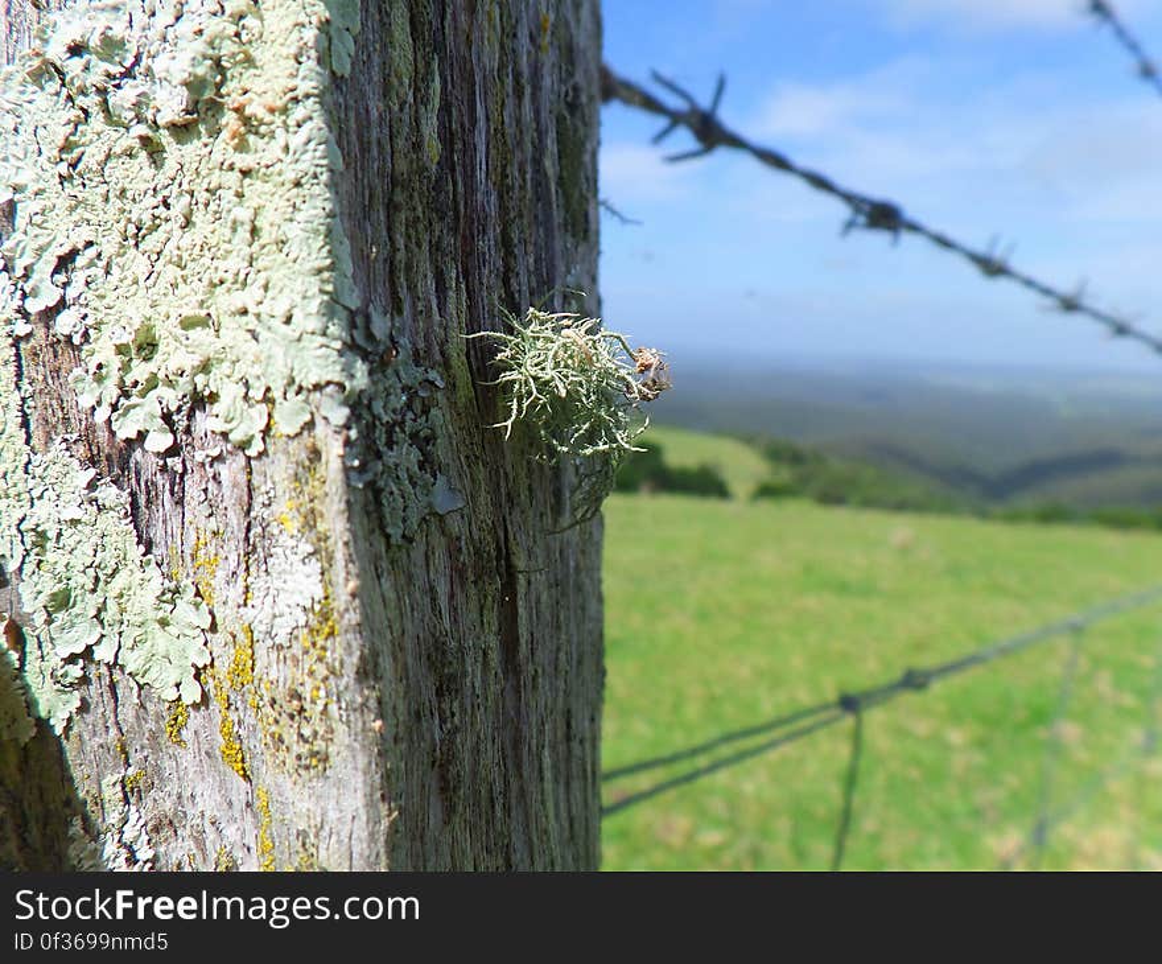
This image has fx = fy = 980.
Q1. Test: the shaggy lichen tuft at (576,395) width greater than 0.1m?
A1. no

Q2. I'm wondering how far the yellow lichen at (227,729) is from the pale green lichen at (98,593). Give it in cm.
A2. Around 4.9cm.

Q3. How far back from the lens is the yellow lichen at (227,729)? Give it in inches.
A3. Roughly 9.2in from the viewpoint.

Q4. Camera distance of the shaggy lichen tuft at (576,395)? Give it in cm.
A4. Roughly 25.9cm.

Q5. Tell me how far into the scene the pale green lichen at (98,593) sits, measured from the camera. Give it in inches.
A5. 9.6in or so.

